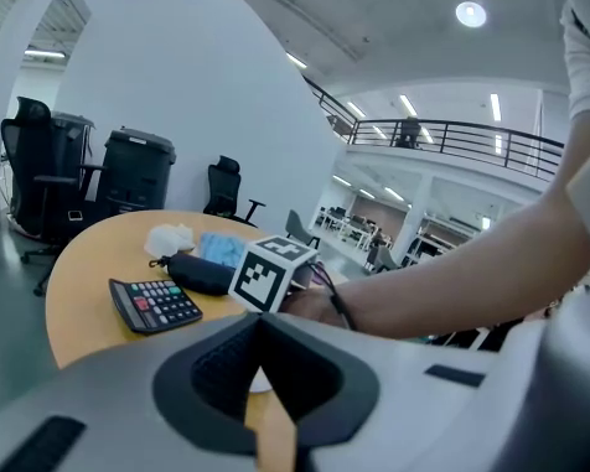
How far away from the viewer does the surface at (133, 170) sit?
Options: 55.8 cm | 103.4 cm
103.4 cm
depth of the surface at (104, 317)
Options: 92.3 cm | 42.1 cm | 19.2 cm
19.2 cm
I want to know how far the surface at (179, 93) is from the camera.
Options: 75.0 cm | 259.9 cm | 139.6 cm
139.6 cm
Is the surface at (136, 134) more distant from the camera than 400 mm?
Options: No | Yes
Yes
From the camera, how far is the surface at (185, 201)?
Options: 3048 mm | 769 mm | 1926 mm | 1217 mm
1926 mm
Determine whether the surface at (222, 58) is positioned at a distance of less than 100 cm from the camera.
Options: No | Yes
No
